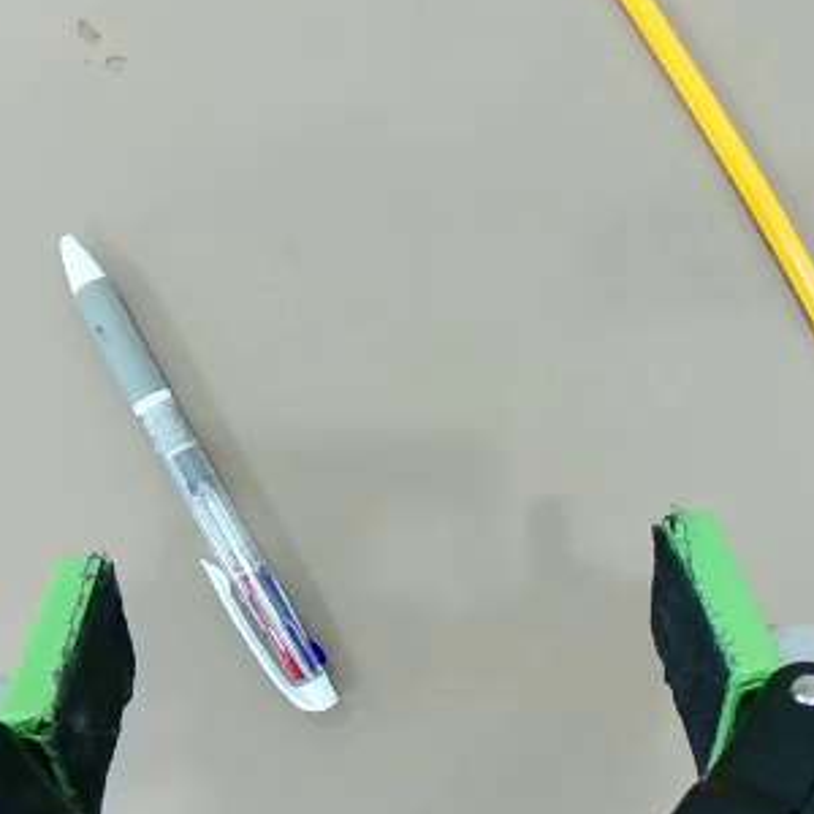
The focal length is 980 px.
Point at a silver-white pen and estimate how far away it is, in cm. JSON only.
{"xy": [188, 470], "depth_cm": 24.8}
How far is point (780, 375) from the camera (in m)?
0.234
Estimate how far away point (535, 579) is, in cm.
24.0
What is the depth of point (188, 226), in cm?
26.5
